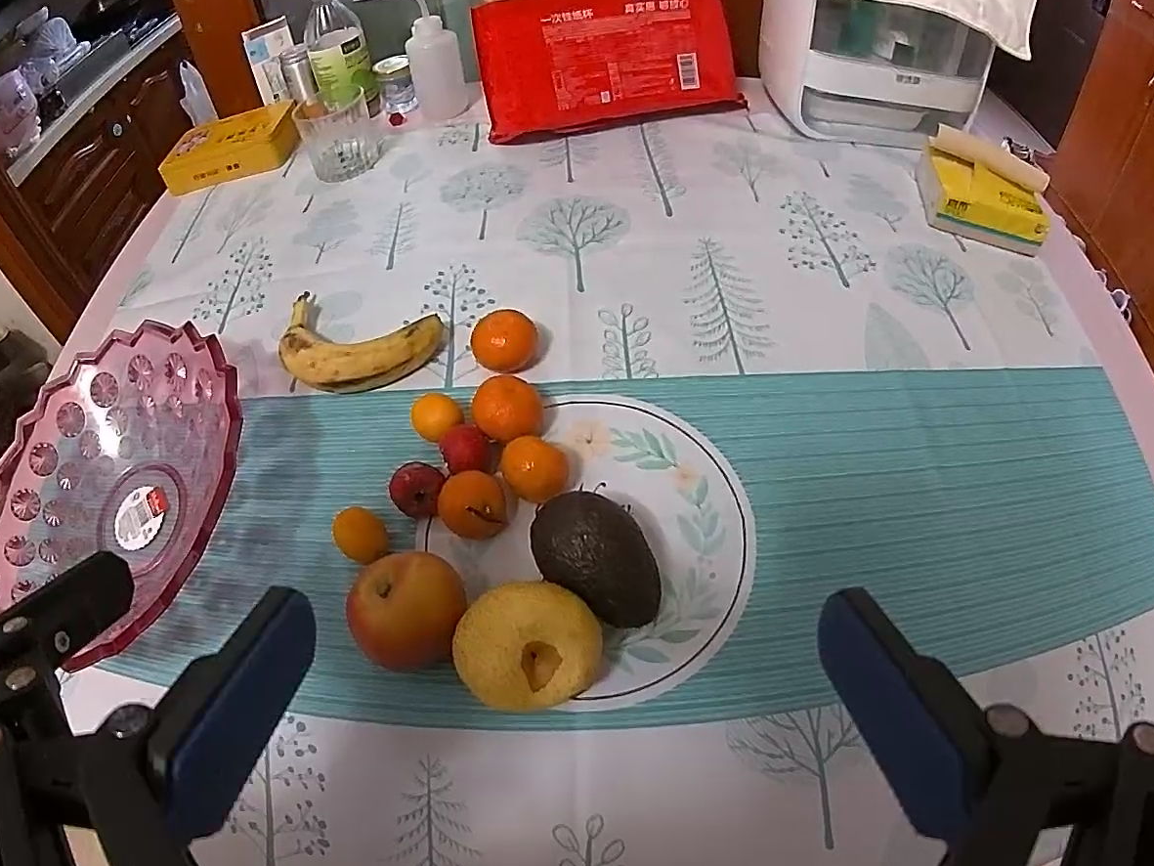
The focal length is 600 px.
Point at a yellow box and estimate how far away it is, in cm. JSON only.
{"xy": [253, 143], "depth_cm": 59.4}
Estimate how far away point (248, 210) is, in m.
0.58
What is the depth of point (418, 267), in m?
0.50
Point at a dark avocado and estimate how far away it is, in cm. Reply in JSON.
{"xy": [590, 548], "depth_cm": 30.1}
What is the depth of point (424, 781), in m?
0.28
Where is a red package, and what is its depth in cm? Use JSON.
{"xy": [622, 50], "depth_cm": 54.0}
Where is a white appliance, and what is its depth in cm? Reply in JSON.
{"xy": [888, 2], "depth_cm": 41.0}
